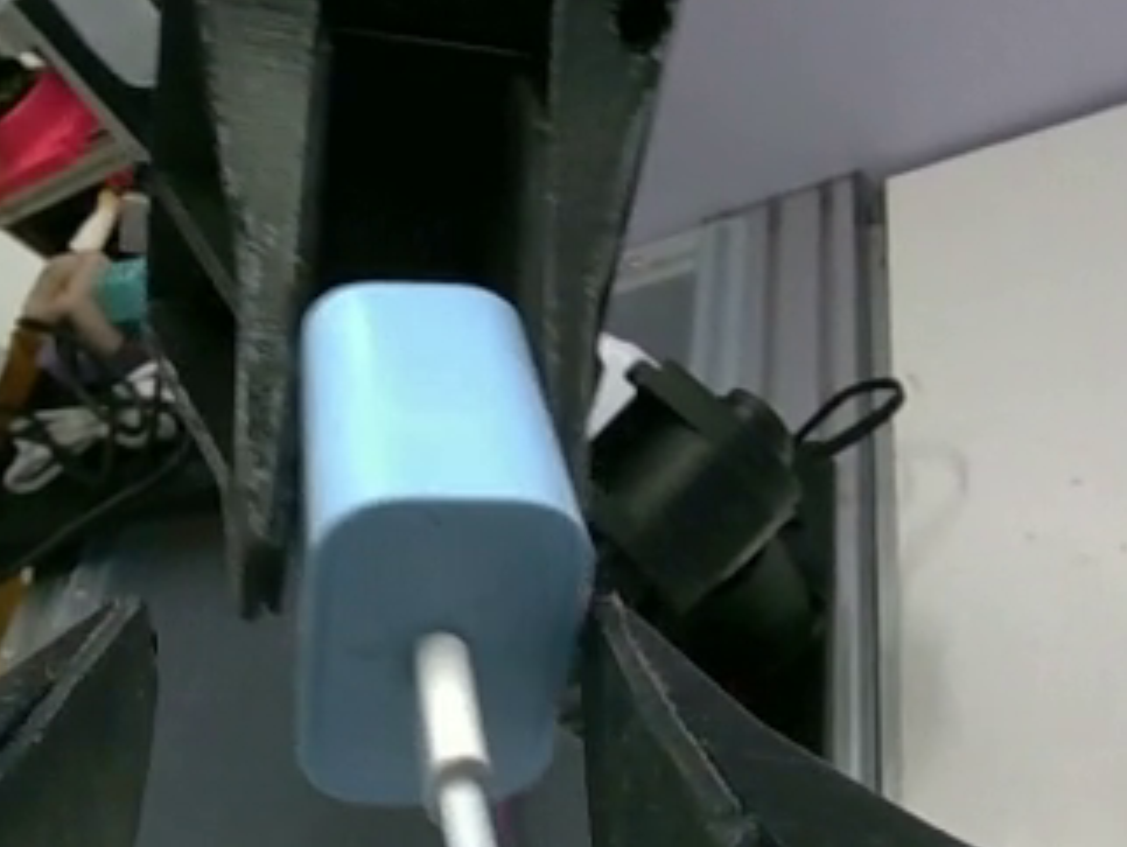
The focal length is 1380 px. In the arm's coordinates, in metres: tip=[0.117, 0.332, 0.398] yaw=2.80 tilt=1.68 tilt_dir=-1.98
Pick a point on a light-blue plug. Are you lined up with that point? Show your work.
Light-blue plug: pixel (442, 509)
Where the gripper would land, going straight down: (362, 629)
Offset right in the picture ≈ 0.020 m
Offset up in the picture ≈ -0.006 m (as if seen from straight overhead; perspective puts the point's pixel above the landing spot)
Picture right, in the arm's axes = (cos(yaw), sin(yaw)) = (cos(2.80), sin(2.80)) = (-0.942, 0.335)
Picture up, in the arm's axes = (-sin(yaw), cos(yaw)) = (-0.335, -0.942)
Move = offset right × picture right + offset up × picture up = 0.020 × (-0.942, 0.335) + (-0.006) × (-0.335, -0.942) = (-0.017, 0.012) m
Target = tip + move = (0.117, 0.332) + (-0.017, 0.012) = (0.100, 0.344) m
Length of the move = √((-0.017)² + 0.012²) = 0.021 m
Lined up (within 0.02 m)? 0.021 ≥ 0.02, so no
